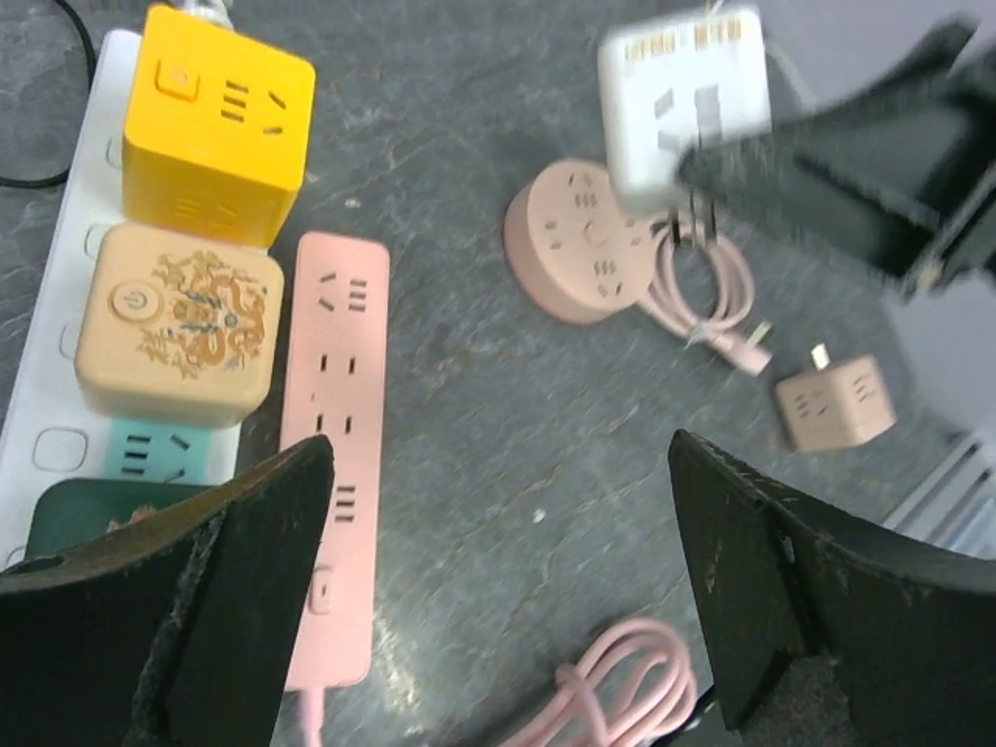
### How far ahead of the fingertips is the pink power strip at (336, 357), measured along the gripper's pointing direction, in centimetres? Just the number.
10.5

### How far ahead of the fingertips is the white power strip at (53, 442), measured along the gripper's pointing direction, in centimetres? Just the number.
4.1

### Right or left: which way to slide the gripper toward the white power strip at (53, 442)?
left

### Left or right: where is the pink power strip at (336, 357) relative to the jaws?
left

